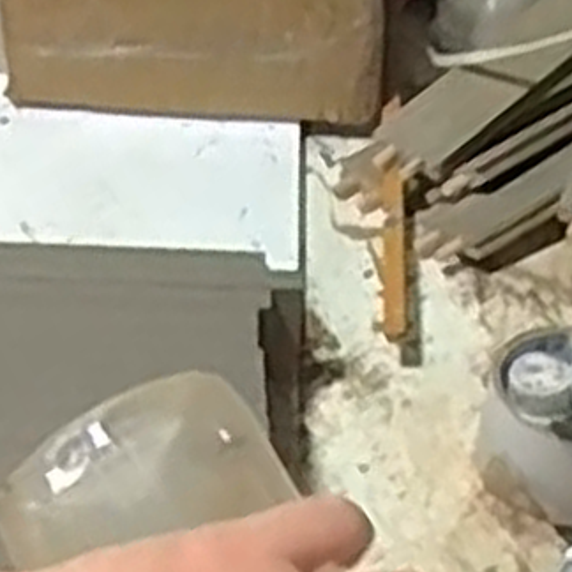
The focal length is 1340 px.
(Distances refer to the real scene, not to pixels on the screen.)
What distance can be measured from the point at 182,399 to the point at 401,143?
0.530 metres

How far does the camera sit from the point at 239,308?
0.657 meters

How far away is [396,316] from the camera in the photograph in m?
0.743

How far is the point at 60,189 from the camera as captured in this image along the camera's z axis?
2.772 ft

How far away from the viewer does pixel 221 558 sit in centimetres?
29.3

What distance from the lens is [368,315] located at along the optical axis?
2.584 feet

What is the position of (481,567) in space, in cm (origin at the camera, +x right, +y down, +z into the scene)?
(9.3, 13.5, 64.7)

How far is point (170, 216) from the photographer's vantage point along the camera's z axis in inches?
32.67

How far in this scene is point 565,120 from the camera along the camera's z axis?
87.4 centimetres

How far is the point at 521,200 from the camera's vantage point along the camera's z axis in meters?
0.838

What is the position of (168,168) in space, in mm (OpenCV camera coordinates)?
(-76, -76, 860)

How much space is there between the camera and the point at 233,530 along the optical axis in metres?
0.299

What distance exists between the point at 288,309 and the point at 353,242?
166 millimetres

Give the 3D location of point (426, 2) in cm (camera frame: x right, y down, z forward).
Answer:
(10.4, -21.2, 100.7)

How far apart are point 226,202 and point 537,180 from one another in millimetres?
193
